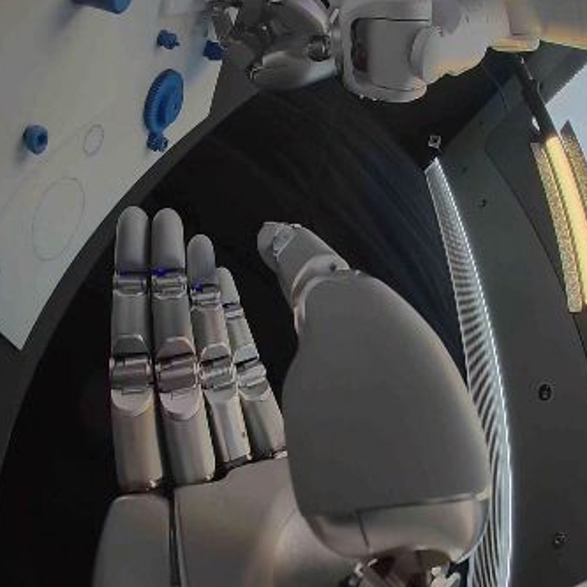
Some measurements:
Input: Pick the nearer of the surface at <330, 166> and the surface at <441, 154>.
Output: surface at <330, 166>
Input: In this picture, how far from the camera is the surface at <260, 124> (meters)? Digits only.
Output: 1.01
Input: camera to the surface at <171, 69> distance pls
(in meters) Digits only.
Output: 0.20
